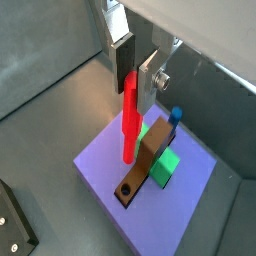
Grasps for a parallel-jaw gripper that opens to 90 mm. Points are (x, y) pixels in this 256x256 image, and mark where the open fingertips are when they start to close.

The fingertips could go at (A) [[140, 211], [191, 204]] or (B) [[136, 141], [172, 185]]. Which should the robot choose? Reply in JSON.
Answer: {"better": "B", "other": "misses"}

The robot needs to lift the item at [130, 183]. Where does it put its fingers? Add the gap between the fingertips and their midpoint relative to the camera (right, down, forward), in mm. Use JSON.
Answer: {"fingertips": [[135, 155], [179, 153]], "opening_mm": 88, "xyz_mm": [62, 38, 295]}

